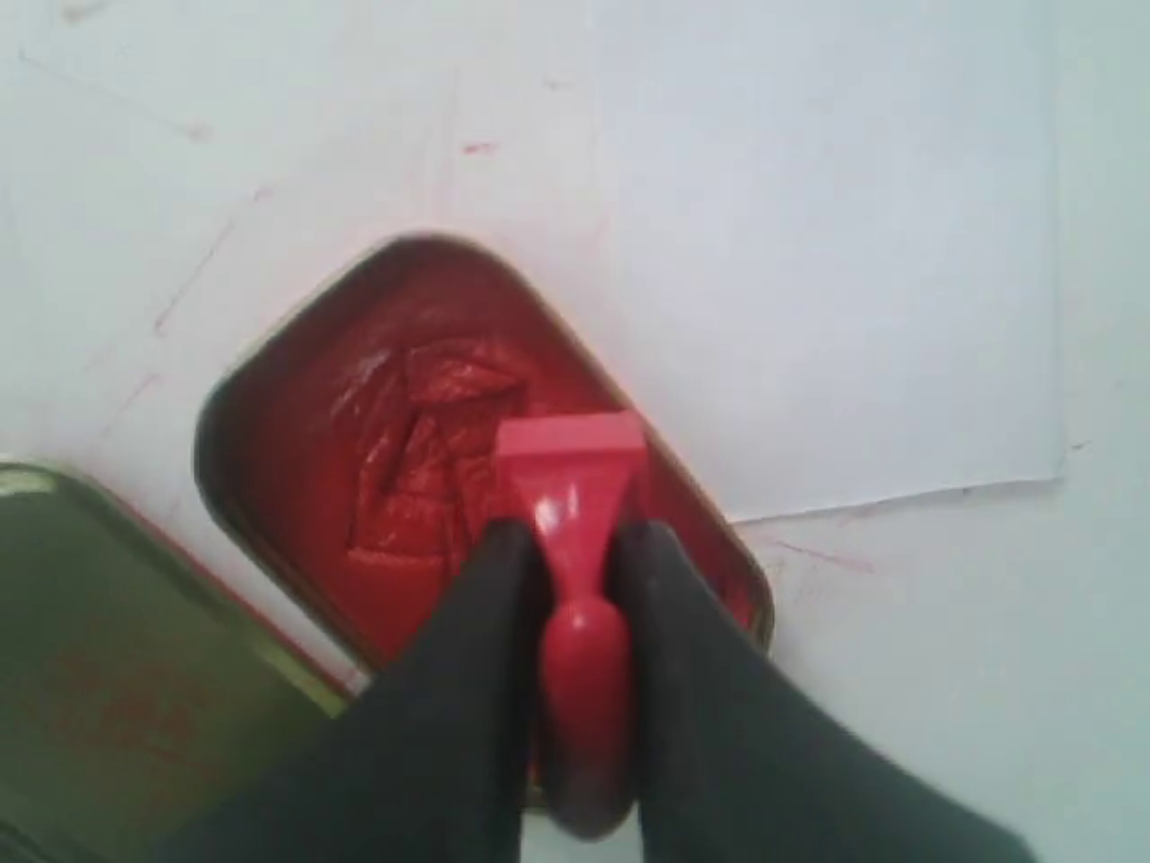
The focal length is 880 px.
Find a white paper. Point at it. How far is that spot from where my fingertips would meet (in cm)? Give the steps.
Where the fingertips would meet: pixel (569, 625), depth ≈ 12.0 cm
White paper: pixel (829, 166), depth ≈ 21.9 cm
Forward = object depth - fingertip depth = 21.9 - 12.0 = 9.9 cm
Right of the fingertips ≈ 6.3 cm
Down from the fingertips ≈ -8.7 cm
Total distance = √(forward² + right² + down²) = √(9.9² + 6.3² + (-8.7)²) = 14.6 cm
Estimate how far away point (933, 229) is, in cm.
22.4
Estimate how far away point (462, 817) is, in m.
0.064
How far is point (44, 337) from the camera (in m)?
0.206
